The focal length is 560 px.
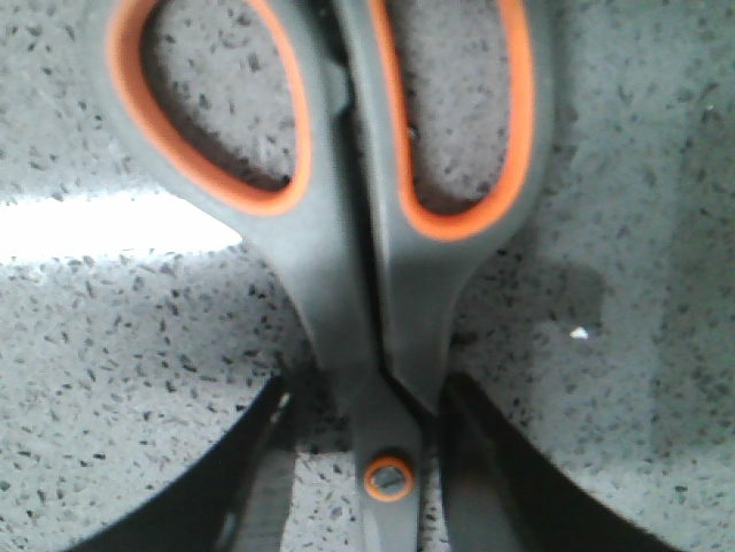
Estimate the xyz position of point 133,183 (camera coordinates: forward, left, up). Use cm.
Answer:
(11.4, 4.8, 1.6)

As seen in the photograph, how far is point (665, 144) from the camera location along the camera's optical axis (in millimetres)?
112

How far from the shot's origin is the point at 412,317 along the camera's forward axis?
11.2cm

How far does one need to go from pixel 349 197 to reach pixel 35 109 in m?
0.063

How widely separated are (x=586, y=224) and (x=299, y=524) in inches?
3.84

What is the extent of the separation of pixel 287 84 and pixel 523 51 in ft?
0.142

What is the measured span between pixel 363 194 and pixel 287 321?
0.034 metres

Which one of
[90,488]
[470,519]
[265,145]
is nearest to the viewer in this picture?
[470,519]

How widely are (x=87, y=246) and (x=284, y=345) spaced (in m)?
0.046

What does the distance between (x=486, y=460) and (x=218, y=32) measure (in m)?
0.087

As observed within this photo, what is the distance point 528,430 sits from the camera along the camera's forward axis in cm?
13.1

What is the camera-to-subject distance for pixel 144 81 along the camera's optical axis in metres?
0.104

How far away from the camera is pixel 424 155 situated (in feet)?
0.362

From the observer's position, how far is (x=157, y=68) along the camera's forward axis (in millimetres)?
105

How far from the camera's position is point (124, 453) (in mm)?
132

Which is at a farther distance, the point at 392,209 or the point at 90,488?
the point at 90,488

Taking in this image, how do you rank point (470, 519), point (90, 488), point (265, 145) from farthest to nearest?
point (90, 488)
point (265, 145)
point (470, 519)

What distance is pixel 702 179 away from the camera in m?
0.114

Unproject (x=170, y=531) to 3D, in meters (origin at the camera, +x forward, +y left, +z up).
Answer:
(0.065, 0.023, -0.031)

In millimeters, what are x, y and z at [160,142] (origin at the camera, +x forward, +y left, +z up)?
(103, 38, 22)

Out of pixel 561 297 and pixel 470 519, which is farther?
pixel 561 297

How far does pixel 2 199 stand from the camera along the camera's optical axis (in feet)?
0.375
